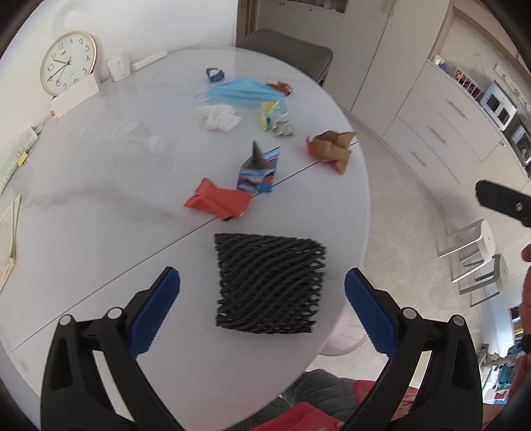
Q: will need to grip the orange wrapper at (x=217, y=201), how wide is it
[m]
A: 0.040 metres
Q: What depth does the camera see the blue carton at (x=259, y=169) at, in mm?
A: 253 millimetres
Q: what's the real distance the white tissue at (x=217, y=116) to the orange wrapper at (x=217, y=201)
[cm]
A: 17.3 centimetres
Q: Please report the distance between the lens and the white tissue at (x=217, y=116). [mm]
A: 328 millimetres
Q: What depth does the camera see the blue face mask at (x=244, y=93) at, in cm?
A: 36.7 centimetres
